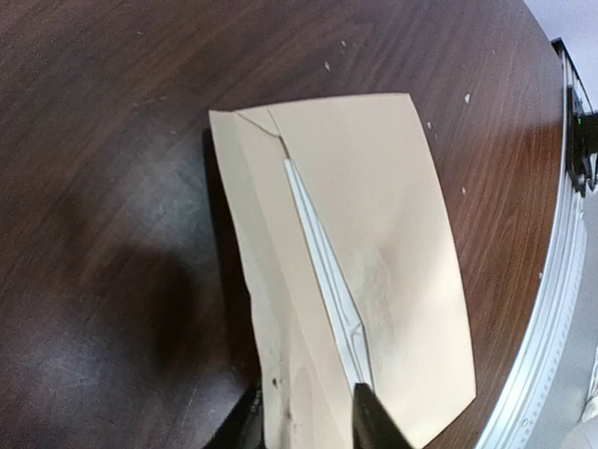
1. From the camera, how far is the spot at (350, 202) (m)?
Depth: 0.148 metres.
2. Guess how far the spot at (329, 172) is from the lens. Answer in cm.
Around 14.4 centimetres.
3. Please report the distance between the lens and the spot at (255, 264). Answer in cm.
Around 12.5 centimetres.
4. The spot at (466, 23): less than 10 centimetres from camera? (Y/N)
N
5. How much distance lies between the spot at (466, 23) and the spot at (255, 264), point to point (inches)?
My estimate is 11.0 inches.
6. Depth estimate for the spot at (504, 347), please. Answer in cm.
Close to 21.5 centimetres.
